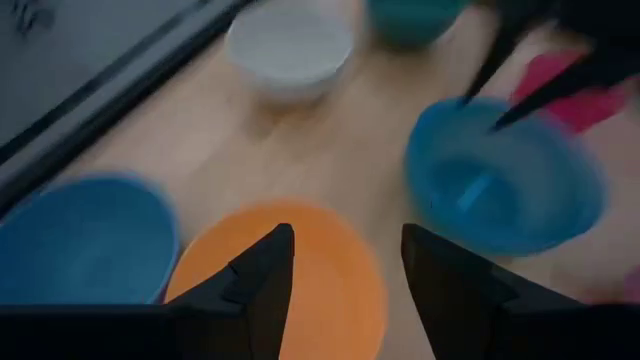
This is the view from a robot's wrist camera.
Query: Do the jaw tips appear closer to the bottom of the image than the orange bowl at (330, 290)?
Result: no
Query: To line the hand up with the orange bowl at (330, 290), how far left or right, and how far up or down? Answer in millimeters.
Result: left by 3mm; down by 150mm
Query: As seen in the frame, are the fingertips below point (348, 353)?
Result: no
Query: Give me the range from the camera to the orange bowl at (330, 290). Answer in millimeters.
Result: roughly 314mm
